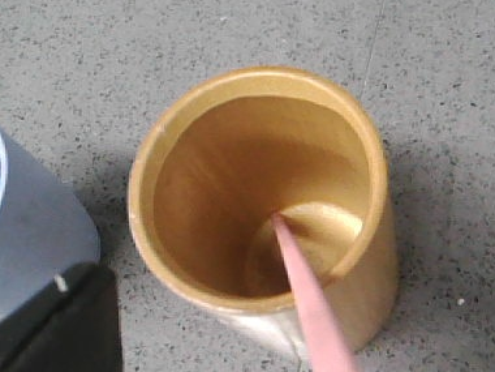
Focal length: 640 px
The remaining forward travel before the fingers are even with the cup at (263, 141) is 0.14 m.
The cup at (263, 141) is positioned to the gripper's left.
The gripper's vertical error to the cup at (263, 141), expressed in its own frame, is 0.02 m down.
